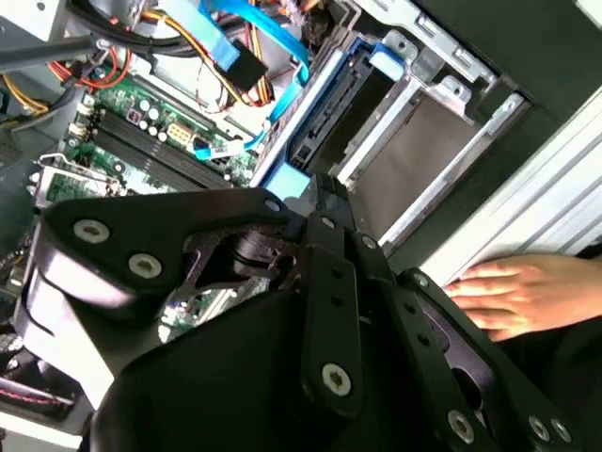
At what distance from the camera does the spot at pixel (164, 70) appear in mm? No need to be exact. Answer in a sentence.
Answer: Its depth is about 318 mm.
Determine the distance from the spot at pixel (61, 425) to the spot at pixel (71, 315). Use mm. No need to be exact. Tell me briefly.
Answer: About 316 mm, straight-line.
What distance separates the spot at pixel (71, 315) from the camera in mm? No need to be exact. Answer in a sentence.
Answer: I'd say 68 mm.
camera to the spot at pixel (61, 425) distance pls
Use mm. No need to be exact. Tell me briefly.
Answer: Somewhere near 301 mm.
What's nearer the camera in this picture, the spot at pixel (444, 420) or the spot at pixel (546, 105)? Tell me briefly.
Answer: Closer: the spot at pixel (444, 420)
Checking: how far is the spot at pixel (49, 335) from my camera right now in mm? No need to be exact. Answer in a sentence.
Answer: I'd say 75 mm.
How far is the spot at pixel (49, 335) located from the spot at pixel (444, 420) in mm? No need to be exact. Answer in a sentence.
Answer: I'd say 79 mm.
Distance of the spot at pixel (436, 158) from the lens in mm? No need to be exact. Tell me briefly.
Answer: Somewhere near 245 mm.
